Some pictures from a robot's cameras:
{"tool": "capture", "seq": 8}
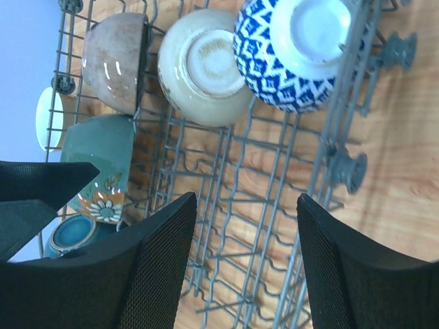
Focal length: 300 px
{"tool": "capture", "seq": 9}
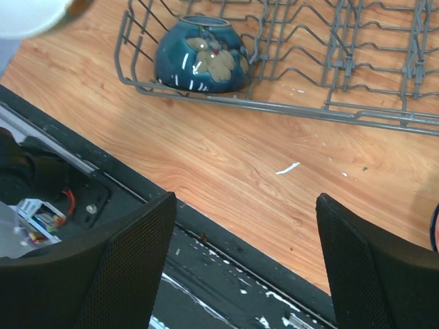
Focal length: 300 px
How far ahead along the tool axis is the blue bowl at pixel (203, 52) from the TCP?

21.7 cm

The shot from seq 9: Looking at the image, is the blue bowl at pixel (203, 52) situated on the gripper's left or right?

left

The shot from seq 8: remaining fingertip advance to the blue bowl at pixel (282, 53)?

11.5 cm

